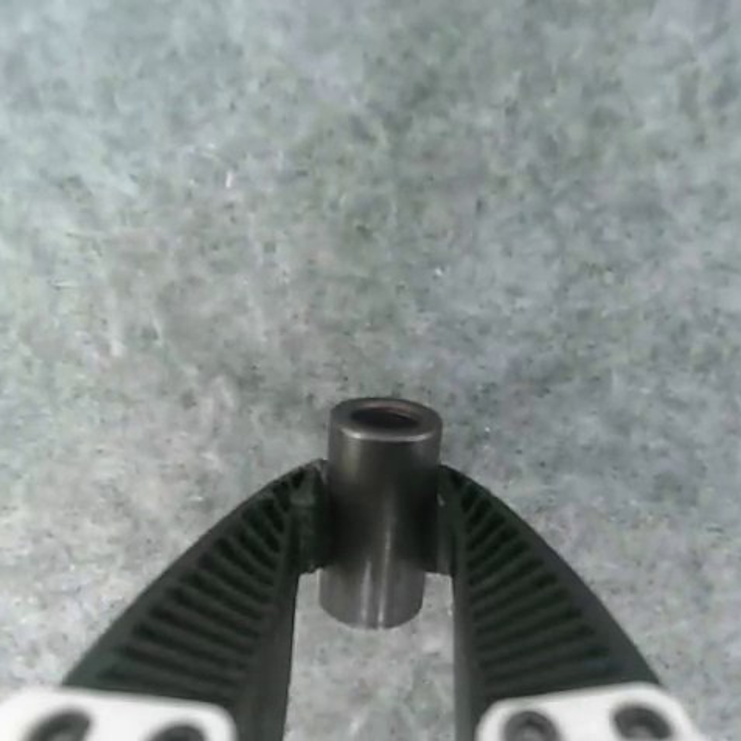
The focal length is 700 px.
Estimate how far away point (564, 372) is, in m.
0.128
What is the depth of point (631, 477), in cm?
13.1
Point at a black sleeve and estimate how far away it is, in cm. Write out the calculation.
Position in the image: (381, 536)
Opposite edges: (382, 398), (382, 626)
Size in pixels = 626 - 398 = 228 px
Physical size ≈ 3.8 cm
Depth = focal length · physical size / size in pixels = 700 · 3.8 / 228 = 11.7 cm
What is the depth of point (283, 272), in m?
0.127
